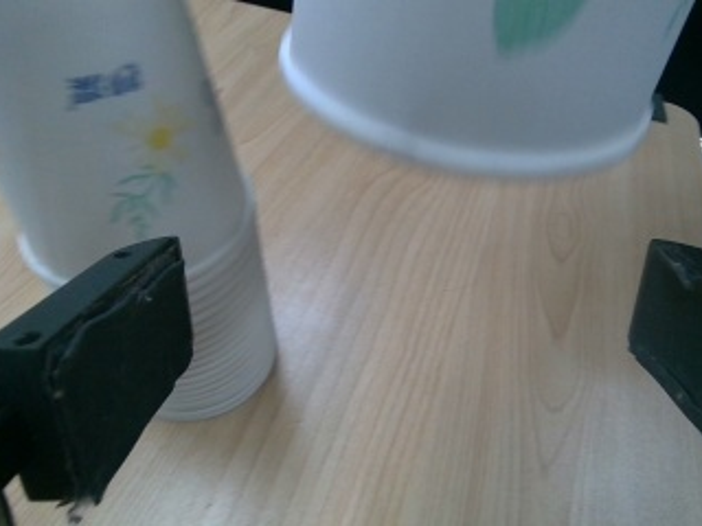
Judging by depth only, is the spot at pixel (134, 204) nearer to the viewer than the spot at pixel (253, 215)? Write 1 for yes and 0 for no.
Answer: 1
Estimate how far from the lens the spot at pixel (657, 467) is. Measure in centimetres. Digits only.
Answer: 20.7
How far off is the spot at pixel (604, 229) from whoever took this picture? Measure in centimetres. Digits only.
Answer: 30.4
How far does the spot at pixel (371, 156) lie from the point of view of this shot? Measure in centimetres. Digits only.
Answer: 34.2
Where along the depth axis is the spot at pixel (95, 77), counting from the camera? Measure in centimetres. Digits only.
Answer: 10.3
